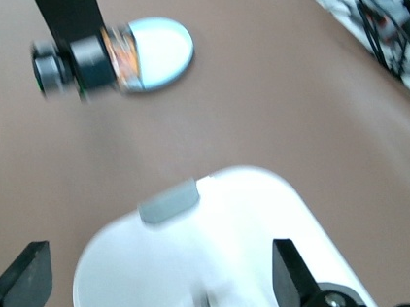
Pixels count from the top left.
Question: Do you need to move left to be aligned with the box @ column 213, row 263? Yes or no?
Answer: No

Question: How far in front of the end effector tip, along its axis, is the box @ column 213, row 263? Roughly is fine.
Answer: 7 in

